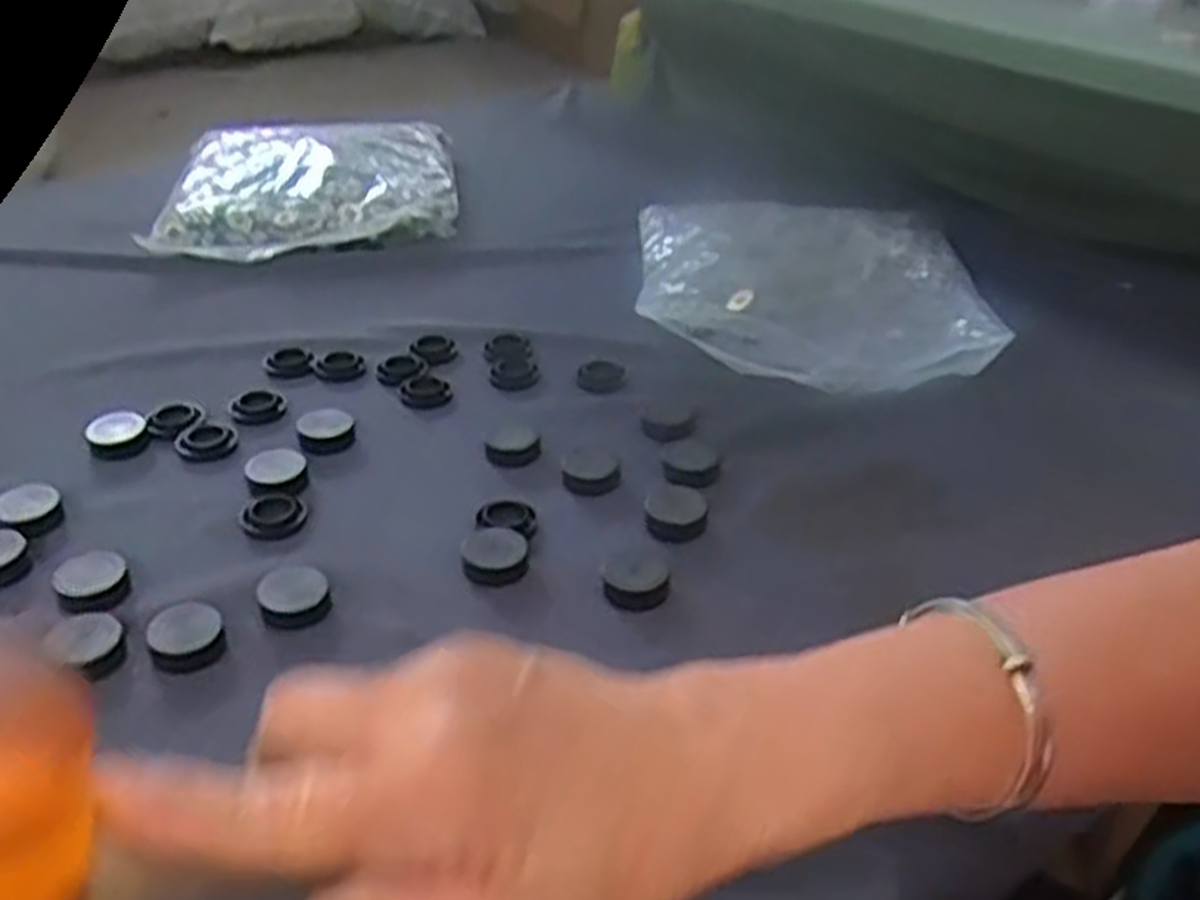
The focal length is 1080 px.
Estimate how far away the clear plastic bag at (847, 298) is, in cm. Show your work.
Opposite edges: (636, 305), (1014, 334)
Physical size ≈ 28.4 cm
Size in pixels = √((1014 - 636)² + (334 - 305)²) = 379 px
Depth = focal length · physical size / size in pixels = 1080 · 28.4 / 379 = 80.9 cm
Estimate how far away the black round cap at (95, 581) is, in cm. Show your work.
Opposite edges: (50, 581), (130, 581)
Physical size ≈ 3.9 cm
Size in pixels = 130 - 50 = 80 px
Depth = focal length · physical size / size in pixels = 1080 · 3.9 / 80 = 52.6 cm
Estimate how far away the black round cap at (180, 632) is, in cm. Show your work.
Opposite edges: (145, 637), (225, 637)
Physical size ≈ 3.7 cm
Size in pixels = 225 - 145 = 80 px
Depth = focal length · physical size / size in pixels = 1080 · 3.7 / 80 = 50.0 cm
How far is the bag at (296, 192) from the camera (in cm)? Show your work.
Opposite edges: (133, 237), (457, 216)
Physical size ≈ 28.6 cm
Size in pixels = √((457 - 133)² + (237 - 216)²) = 325 px
Depth = focal length · physical size / size in pixels = 1080 · 28.6 / 325 = 95.0 cm
